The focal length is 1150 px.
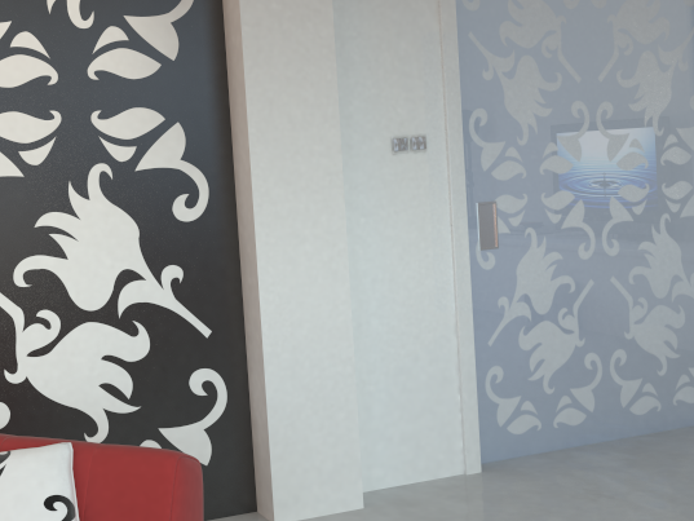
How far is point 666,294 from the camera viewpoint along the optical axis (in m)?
5.79

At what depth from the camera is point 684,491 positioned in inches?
192

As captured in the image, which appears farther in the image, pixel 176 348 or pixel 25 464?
pixel 176 348

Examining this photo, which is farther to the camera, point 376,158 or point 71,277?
point 376,158

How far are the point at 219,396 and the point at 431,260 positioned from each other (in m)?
1.13

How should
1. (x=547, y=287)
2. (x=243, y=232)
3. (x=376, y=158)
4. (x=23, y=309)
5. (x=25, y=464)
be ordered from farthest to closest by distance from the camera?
(x=547, y=287)
(x=376, y=158)
(x=243, y=232)
(x=23, y=309)
(x=25, y=464)

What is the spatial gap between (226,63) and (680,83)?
238 centimetres

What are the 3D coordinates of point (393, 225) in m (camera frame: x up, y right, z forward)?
(0.15, 0.20, 5.04)

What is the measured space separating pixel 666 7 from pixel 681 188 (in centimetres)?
89

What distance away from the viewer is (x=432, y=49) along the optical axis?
16.6 ft

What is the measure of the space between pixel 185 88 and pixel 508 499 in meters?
2.16

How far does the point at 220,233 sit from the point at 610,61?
7.05ft

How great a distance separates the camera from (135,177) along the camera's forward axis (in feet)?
14.9

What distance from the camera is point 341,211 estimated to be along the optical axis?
471 cm

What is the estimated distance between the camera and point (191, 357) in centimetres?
468

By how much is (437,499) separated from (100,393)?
58.7 inches

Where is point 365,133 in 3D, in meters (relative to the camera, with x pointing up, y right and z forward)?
(0.55, 0.08, 4.95)

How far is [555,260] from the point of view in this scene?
5.51 m

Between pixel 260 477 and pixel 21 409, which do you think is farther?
pixel 260 477

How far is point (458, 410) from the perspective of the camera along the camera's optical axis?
5.23 meters

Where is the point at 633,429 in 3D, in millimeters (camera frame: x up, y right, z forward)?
(-825, 1394, 5761)

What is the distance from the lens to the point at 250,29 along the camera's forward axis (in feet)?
14.7

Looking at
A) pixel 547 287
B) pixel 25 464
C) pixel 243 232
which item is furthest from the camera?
pixel 547 287
